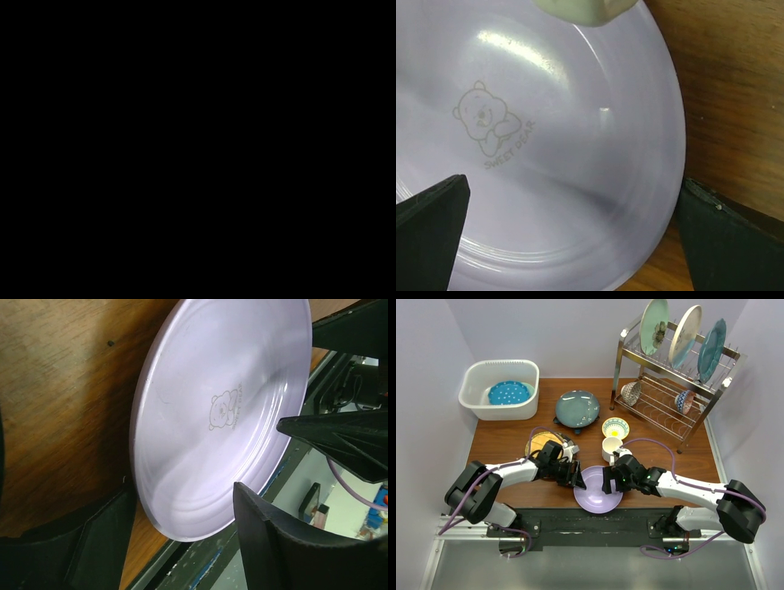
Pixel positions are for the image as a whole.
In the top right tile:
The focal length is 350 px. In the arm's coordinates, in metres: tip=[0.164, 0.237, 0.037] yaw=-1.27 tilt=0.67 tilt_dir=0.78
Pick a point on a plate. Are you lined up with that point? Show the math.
Plate: at (492, 99)
Going straight down, the gripper lands at: (584, 164)
Gap right in the picture ≈ -0.047 m
Gap up in the picture ≈ 0.029 m
Picture right, in the arm's axes = (cos(yaw), sin(yaw)) = (cos(-1.27), sin(-1.27)) = (0.296, -0.955)
Picture up, in the arm's axes = (-sin(yaw), cos(yaw)) = (0.955, 0.296)
Move = gap right × picture right + gap up × picture up = -0.047 × (0.296, -0.955) + 0.029 × (0.955, 0.296) = (0.014, 0.053) m
New position = tip + move = (0.164, 0.237) + (0.014, 0.053) = (0.178, 0.290) m
Length of the move = √(0.014² + 0.053²) = 0.055 m
Lined up (within 0.02 m)? 0.055 ≥ 0.02, so no
